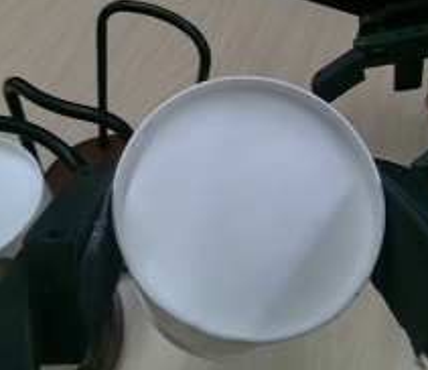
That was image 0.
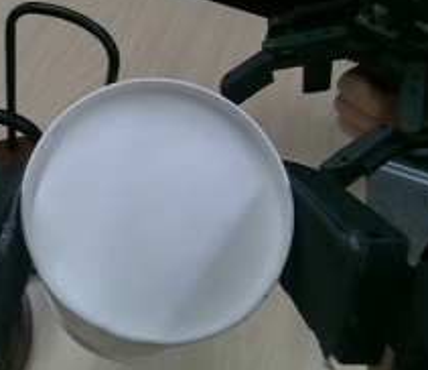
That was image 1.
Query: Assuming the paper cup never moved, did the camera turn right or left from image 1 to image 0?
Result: left
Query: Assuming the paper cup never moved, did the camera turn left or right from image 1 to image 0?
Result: left
